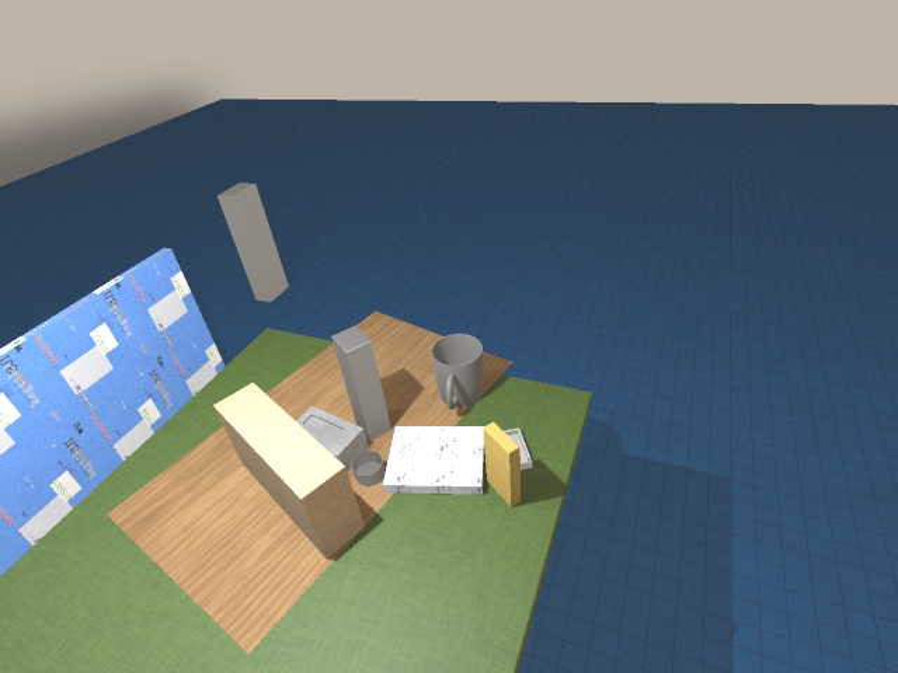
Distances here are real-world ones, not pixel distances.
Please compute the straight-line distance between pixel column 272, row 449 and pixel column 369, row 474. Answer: 6 inches
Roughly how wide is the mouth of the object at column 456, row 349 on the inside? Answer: 3 inches
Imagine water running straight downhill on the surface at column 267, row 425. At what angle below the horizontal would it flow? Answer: 0 deg
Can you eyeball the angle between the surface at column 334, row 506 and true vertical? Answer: 0 deg
